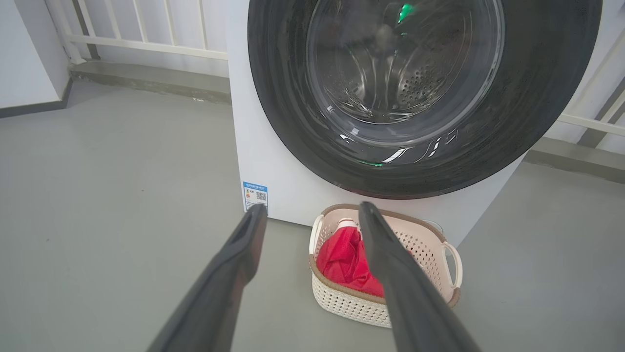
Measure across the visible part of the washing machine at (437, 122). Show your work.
Physical size: about 54.9 cm
Opposite edges: (234, 122), (553, 122)
Size in the image = 553 - 234 = 319 px
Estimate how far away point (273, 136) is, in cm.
52.2
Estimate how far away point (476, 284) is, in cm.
58.5
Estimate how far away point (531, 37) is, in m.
0.314
